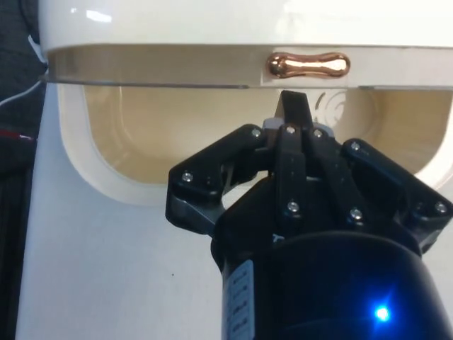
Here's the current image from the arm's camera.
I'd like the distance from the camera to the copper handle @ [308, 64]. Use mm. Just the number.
229

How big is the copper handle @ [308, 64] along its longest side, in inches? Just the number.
1.8

